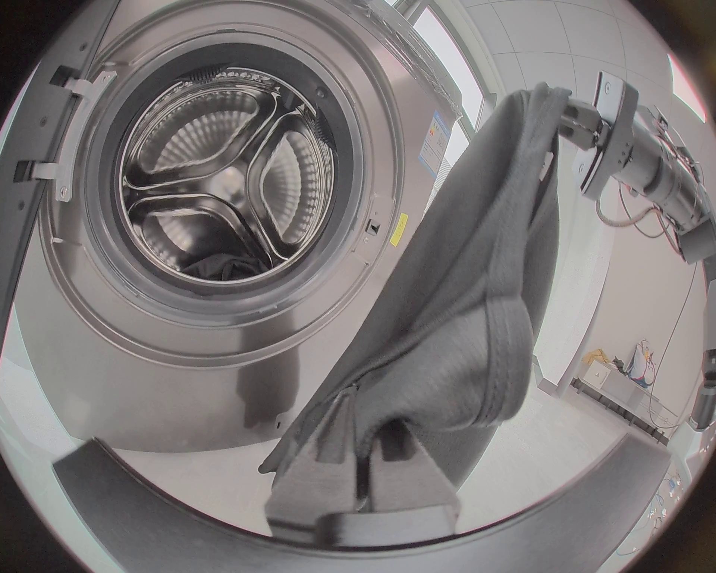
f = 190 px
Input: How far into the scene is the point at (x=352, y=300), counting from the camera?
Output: 30.3cm
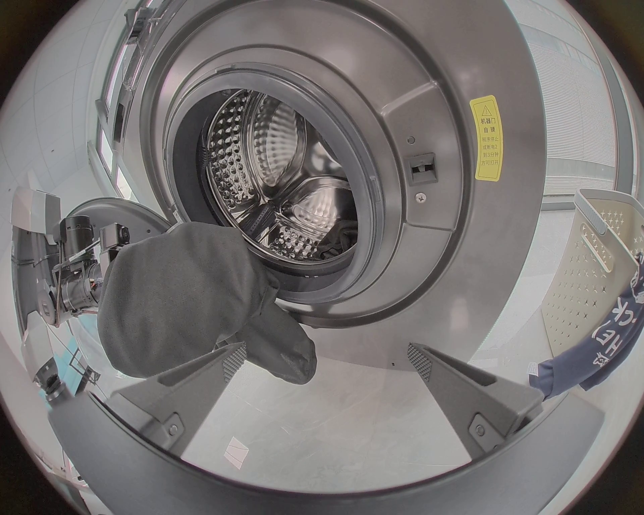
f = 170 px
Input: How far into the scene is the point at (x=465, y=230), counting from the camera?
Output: 11.4cm
